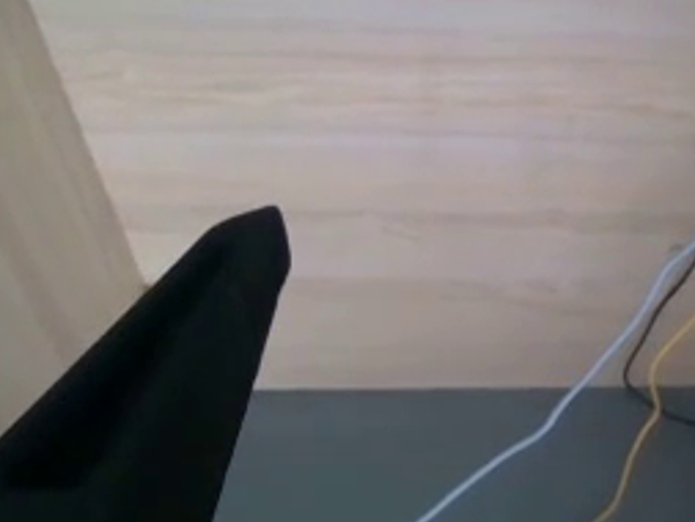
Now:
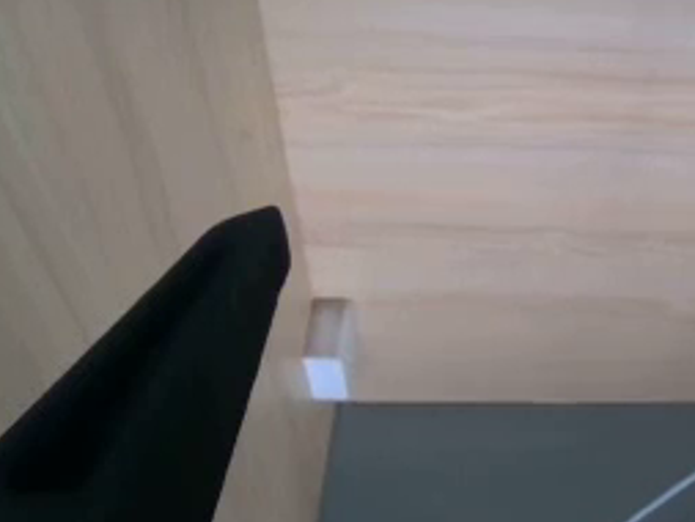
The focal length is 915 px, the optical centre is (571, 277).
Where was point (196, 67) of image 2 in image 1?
out of view
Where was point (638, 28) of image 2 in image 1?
[405, 7]
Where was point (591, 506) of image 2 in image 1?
[434, 489]
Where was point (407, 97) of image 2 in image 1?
[190, 77]
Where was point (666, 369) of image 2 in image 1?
[514, 354]
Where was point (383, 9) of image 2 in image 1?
out of view
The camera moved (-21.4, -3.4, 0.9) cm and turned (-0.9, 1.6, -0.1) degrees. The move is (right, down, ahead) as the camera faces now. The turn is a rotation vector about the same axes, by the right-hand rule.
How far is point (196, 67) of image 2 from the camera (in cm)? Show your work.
Same point in image 1: out of view, so can't triangulate
Estimated depth ≈ 55.2 cm
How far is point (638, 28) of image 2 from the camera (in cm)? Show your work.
Same point in image 1: (405, 7)
Lens distortion: small
Without the rotation = (405, 7) rotated by (0.9, -1.6, 0.1) degrees = (378, -11)
Shift in x = 378 − 638 = -260 px
Pixels from centre = 378 − 571 = -193 px
Depth = (focal length × move right − pixels from centre × move ahead) ÷ shift = (915 × (-21.4) − (-193) × 0.9) ÷ (-260) = (-19581 − (-173.7)) ÷ (-260) = -19407.3 ÷ (-260) = 74.6 cm
